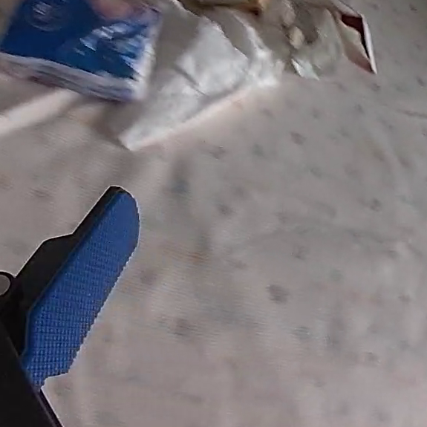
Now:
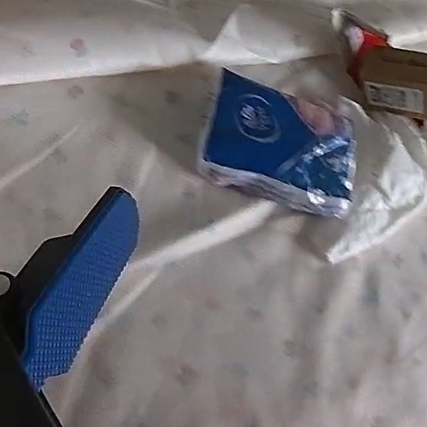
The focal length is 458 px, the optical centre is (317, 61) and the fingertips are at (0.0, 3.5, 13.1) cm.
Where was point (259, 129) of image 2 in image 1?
[49, 21]
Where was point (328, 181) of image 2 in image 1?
[114, 63]
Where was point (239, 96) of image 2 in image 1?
out of view
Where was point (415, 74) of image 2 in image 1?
out of view
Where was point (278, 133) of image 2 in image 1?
[66, 22]
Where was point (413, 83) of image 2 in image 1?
out of view
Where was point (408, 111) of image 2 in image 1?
[236, 2]
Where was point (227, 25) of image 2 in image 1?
out of view
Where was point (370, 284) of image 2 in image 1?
[177, 175]
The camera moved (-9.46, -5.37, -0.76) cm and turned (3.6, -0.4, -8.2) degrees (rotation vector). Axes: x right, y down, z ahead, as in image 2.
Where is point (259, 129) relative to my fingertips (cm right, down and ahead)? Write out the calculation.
Same point in image 1: (49, 21)
Lens distortion: too large to triangulate
Depth ≈ 19.4 cm
Right of the camera = (x - centre x) · depth / focal length = (259 - 317) · 19.4 / 458 = -2.5 cm
Down from the camera = (y - centre y) · depth / focal length = (129 - 61) · 19.4 / 458 = 2.9 cm
From the fingertips = (right, down, depth) - fingertips = (-2.5, 2.9, 19.4) - (0.0, 3.5, 13.1) = (-2.5, -0.6, 6.3) cm
If I closed now, would that point be between the fingertips? no
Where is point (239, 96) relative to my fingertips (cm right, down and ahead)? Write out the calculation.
Same point in image 1: out of view, so can't triangulate
Depth ≈ 20.2 cm
Right of the camera = (x - centre x) · depth / focal length = (239 - 317) · 20.2 / 458 = -3.4 cm
Down from the camera = (y - centre y) · depth / focal length = (96 - 61) · 20.2 / 458 = 1.5 cm
From the fingertips = (right, down, depth) - fingertips = (-3.4, 1.5, 20.2) - (0.0, 3.5, 13.1) = (-3.4, -2.0, 7.1) cm
If I closed now, would that point be between the fingertips? no
